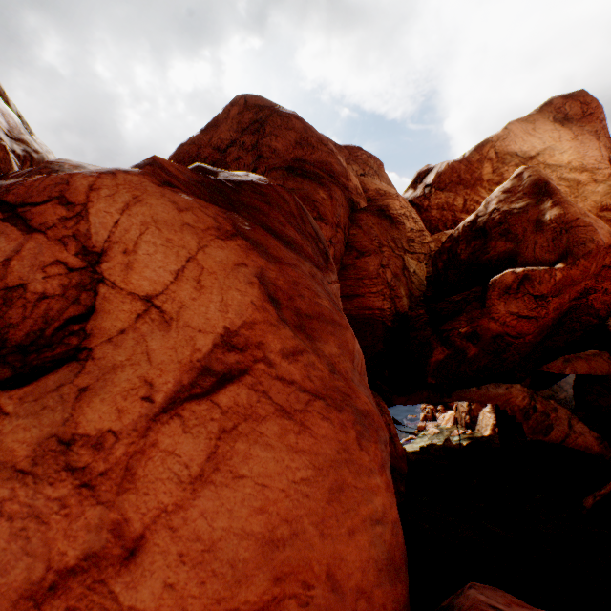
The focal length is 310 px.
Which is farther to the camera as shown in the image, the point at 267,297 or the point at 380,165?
the point at 380,165

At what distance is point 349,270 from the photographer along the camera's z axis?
2252cm

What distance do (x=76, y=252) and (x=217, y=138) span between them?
86.9ft

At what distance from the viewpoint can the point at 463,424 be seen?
157 ft

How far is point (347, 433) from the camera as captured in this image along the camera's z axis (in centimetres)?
767

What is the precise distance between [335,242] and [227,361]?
53.1 feet

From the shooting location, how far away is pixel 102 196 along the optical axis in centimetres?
799

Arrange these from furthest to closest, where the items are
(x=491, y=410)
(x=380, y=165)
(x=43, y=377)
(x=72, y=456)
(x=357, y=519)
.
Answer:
(x=491, y=410) → (x=380, y=165) → (x=357, y=519) → (x=43, y=377) → (x=72, y=456)

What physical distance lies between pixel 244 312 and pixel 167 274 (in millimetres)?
2110

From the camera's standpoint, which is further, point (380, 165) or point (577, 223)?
point (380, 165)

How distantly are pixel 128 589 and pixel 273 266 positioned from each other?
284 inches

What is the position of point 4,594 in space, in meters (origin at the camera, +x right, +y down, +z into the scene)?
(-3.97, 3.80, 4.02)

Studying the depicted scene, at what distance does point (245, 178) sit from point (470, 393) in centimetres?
1887

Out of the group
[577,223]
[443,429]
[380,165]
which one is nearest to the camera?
[577,223]

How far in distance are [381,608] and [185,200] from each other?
1117 cm

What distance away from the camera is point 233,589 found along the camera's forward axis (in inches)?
203

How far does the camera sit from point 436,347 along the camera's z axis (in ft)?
60.4

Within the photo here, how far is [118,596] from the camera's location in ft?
14.6

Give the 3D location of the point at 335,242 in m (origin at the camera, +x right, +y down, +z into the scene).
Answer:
(2.13, -4.44, 21.67)

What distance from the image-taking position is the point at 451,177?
32781 millimetres

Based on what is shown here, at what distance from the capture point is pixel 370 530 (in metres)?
7.02

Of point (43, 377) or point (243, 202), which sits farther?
point (243, 202)

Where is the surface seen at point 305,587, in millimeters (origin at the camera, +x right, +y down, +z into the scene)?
(9, 5360, 5805)
